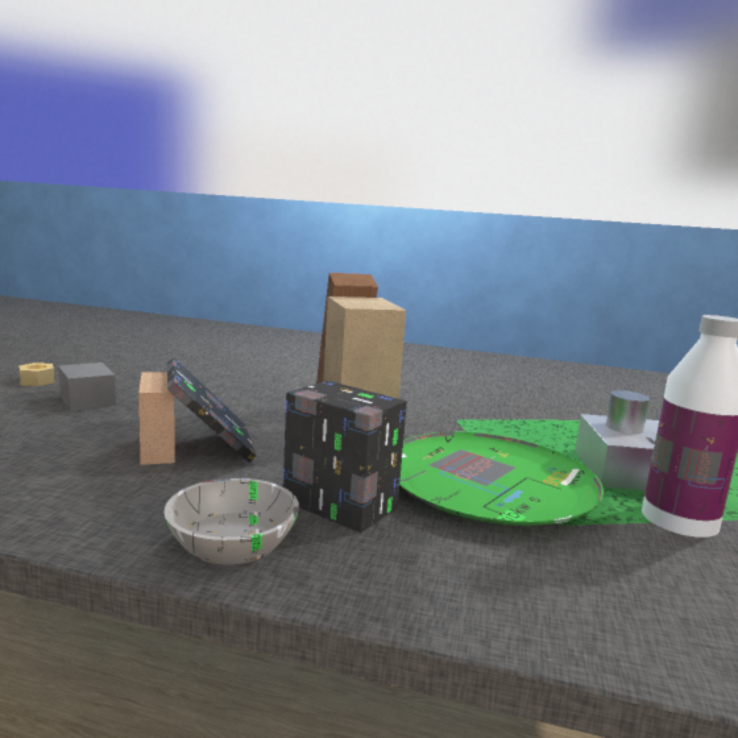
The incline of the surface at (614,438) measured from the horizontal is 2 deg.
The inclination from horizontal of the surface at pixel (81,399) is 90 deg.
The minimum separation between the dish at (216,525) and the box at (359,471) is 22 mm.
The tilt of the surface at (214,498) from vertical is 28 deg.
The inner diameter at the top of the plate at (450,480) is 199 mm.
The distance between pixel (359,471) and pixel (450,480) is 140 mm.
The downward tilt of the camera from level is 14 deg.
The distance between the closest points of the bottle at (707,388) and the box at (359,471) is 220 mm.
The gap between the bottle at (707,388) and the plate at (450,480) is 36 mm.
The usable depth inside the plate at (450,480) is 12 mm.
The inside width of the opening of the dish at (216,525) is 89 mm.
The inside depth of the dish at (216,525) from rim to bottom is 23 mm.
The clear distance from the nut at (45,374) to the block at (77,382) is 55 mm.
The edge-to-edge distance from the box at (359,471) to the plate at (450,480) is 8 mm.
